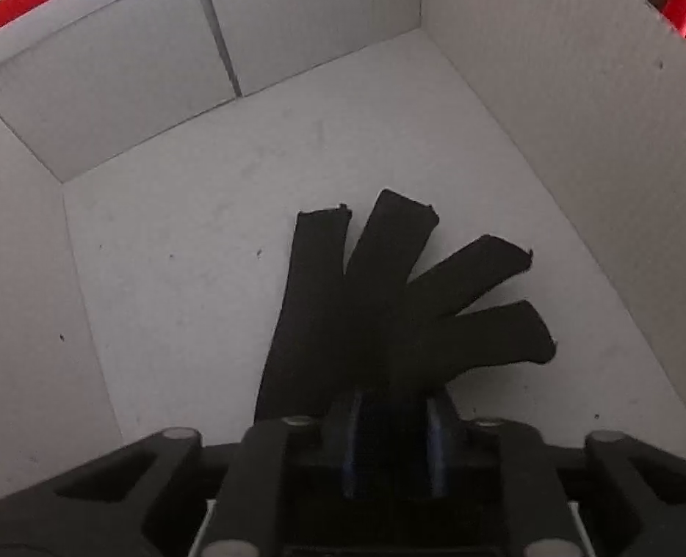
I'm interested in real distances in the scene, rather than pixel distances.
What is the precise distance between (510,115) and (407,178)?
0.165 ft

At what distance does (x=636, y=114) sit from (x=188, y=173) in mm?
176

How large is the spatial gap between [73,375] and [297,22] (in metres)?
0.162

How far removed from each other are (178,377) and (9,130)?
125 mm

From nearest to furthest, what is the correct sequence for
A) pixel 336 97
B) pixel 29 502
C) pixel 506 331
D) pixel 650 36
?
1. pixel 29 502
2. pixel 650 36
3. pixel 506 331
4. pixel 336 97

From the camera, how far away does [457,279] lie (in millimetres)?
185

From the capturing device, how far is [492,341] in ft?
0.547

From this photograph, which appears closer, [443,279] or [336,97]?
[443,279]

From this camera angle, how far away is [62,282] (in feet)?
0.662

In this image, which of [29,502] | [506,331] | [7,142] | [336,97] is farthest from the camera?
[336,97]

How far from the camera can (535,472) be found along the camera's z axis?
7.8 centimetres

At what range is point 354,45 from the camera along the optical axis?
0.774 feet

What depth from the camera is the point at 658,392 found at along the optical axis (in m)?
0.174

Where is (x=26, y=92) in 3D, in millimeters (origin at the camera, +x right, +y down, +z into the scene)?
(-124, -71, 178)

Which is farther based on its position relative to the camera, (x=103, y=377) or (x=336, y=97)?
(x=336, y=97)

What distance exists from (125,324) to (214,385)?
46 millimetres

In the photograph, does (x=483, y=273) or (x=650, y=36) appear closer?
(x=650, y=36)

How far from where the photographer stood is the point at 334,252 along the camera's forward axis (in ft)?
0.659

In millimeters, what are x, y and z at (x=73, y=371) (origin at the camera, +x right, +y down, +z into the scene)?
(-98, 34, 180)

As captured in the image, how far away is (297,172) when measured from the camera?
0.222m

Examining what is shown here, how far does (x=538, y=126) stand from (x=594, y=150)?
31 millimetres

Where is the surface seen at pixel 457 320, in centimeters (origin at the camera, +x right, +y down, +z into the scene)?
(3.7, 1.4, 17.4)

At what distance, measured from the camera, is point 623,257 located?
0.178 metres
